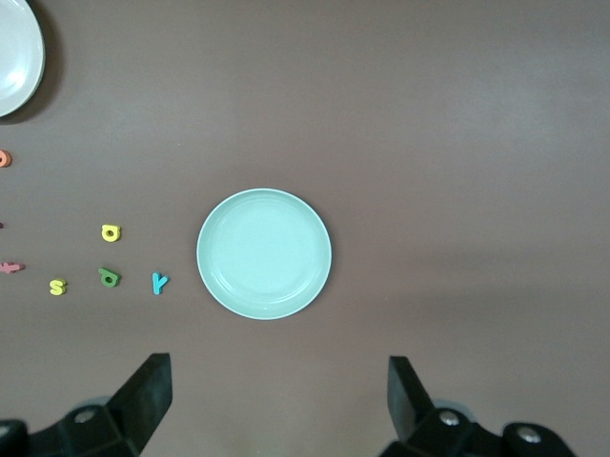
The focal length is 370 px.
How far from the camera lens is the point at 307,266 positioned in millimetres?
567

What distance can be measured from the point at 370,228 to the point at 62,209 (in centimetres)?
47.2

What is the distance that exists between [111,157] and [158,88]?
0.413ft

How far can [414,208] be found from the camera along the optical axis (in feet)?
1.828

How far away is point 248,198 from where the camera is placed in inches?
21.44

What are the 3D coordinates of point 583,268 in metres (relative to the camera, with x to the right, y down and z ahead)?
(0.432, 0.061, 0.571)

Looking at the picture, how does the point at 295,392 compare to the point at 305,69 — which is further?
the point at 295,392

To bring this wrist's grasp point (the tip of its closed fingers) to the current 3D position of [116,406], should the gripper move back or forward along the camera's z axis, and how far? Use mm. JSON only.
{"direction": "back", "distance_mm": 50}

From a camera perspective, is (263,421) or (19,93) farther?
(263,421)

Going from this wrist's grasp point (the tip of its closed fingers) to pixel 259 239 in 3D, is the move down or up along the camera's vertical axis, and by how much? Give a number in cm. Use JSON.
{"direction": "up", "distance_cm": 4.5}

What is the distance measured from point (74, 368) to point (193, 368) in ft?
0.650

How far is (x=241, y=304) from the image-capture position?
569 millimetres

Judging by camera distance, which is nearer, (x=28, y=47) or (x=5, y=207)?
(x=28, y=47)

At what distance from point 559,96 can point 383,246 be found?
33.2 cm

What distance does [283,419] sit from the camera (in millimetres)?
616

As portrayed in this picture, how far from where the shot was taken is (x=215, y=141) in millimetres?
542

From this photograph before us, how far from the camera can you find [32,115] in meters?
0.537

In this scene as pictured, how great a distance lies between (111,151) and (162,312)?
0.259 meters

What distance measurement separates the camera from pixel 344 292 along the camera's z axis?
22.80 inches

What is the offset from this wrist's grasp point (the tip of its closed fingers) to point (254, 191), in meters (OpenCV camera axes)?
(-0.065, -0.115, 0.371)

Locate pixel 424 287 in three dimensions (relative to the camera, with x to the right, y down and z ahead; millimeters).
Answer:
(184, 89, 577)

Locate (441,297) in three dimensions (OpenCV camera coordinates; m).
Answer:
(0.212, 0.107, 0.580)

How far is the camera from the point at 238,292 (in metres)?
0.572

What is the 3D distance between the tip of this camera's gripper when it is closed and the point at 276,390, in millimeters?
492

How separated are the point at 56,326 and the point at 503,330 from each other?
2.366 ft
